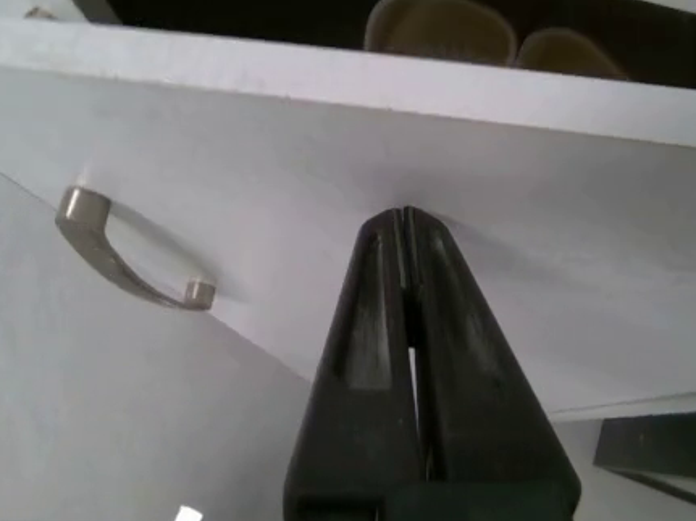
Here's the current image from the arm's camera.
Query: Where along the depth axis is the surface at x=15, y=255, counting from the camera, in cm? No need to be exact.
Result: Roughly 109 cm from the viewpoint.
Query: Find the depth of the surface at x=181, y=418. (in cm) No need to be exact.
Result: The surface at x=181, y=418 sits about 98 cm away.
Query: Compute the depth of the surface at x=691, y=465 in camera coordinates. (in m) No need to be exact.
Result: Looks like 0.58 m.
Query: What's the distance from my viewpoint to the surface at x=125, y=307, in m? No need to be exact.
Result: About 1.03 m.
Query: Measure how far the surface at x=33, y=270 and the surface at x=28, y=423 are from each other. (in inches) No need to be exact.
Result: Best guess: 12 in.
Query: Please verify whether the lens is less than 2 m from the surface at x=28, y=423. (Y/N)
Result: Y
